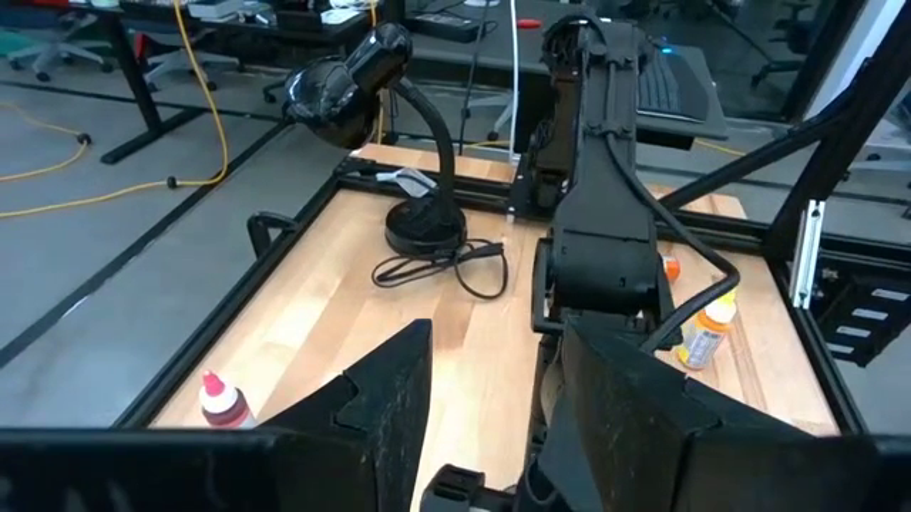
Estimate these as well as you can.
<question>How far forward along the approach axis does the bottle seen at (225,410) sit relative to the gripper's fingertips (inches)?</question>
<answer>9.1 in</answer>
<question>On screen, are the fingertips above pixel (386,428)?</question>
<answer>Yes</answer>
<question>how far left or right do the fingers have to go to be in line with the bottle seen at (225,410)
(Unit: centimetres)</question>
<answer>Left 21.4 cm</answer>
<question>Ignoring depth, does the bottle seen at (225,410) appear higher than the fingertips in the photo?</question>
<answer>No</answer>
